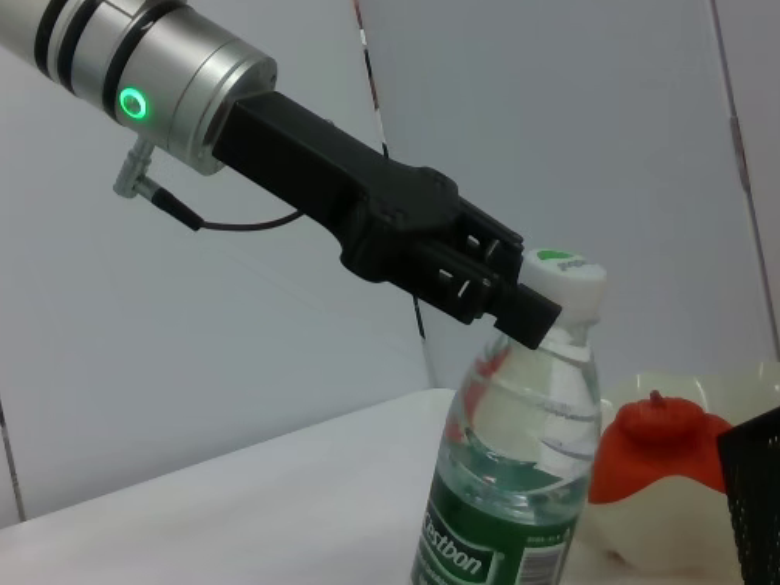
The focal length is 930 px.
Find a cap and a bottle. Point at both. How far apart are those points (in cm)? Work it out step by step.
Cap: pixel (571, 282), depth ≈ 37.4 cm
Bottle: pixel (523, 426), depth ≈ 36.4 cm
Difference in the image plane ≈ 5.9 cm
Depth difference = 37.4 − 36.4 = 1.0 cm
Total distance = √(difference in the image plane² + depth difference²) = √(5.9² + 1.0²) = 6.0 cm
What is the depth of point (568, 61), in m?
0.711
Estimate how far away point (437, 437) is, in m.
0.781
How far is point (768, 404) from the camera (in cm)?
56.0
